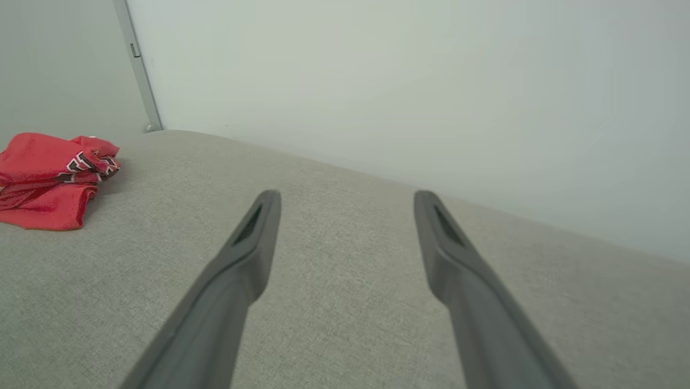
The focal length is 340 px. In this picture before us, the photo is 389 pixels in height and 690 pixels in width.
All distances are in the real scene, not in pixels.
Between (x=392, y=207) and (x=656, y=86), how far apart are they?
389mm

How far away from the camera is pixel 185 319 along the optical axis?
68mm

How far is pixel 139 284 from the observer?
304 millimetres

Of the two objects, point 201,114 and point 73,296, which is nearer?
point 73,296

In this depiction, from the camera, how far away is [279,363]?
24.7 cm

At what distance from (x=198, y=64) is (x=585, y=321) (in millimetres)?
878

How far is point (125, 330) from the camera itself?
0.27m

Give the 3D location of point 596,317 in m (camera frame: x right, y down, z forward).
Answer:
(0.216, 0.106, 0.286)

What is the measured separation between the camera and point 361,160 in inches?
27.67

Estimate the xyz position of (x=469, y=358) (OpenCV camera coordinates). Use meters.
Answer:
(0.025, 0.033, 0.069)

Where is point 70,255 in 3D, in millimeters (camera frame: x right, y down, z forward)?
(-284, 63, 338)

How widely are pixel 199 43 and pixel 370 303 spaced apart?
2.467 feet

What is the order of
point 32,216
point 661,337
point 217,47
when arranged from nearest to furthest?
1. point 661,337
2. point 32,216
3. point 217,47

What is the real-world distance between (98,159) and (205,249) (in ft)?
0.66

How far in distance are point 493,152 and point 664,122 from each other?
22.7 centimetres

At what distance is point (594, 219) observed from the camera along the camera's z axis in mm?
542

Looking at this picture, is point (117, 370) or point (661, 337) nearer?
point (117, 370)

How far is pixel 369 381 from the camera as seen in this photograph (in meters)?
0.24

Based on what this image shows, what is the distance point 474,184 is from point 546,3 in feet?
0.98

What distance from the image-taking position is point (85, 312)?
0.28 m

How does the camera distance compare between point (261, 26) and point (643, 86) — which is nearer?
point (643, 86)

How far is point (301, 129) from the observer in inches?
29.23

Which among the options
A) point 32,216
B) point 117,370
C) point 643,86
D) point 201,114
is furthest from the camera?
point 201,114
